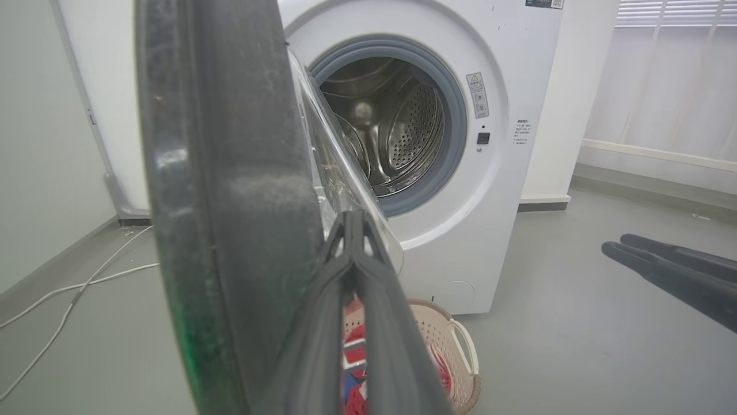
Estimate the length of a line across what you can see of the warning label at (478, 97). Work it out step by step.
Physical size ≈ 7.9 cm
Edges: (473, 74), (483, 116)
Size in the image = √((483 - 473)² + (116 - 74)²) = 43 px
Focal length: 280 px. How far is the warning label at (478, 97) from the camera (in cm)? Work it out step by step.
Distance = focal length × physical size / size in the image = 280 × 7.9 / 43 = 51.4 cm
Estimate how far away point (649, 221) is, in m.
1.194
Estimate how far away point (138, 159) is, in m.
1.072
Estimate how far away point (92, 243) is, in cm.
102.0
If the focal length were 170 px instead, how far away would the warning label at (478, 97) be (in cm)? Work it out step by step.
Distance = focal length × physical size / size in the image = 170 × 7.9 / 43 = 31.2 cm
